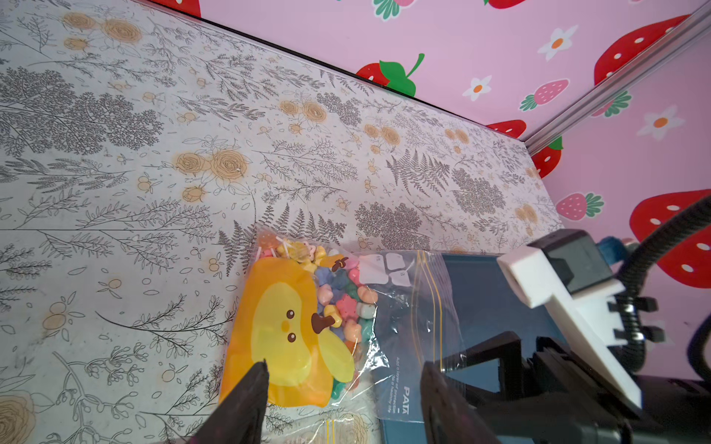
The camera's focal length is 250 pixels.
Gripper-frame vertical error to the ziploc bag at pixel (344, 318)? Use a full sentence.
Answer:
For the arm to point straight at the ziploc bag at pixel (344, 318), its up/down shift in gripper coordinates is 85 mm down.
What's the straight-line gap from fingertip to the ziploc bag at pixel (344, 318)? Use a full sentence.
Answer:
Right now, the ziploc bag at pixel (344, 318) is 138 mm from the gripper tips.
